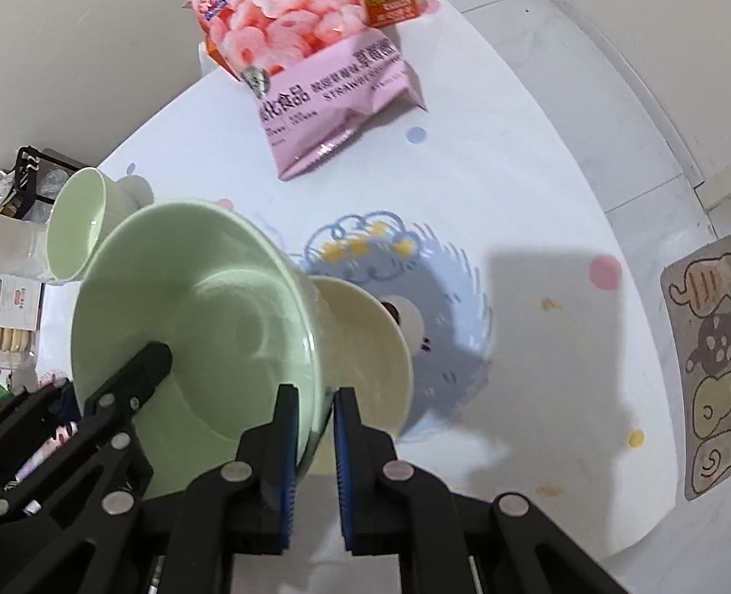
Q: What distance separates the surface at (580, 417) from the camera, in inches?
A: Somewhere near 8.4 inches.
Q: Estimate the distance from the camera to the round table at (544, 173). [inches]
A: Roughly 9.2 inches from the viewpoint.
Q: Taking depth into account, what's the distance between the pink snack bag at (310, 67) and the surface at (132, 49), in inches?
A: It's about 32.6 inches.
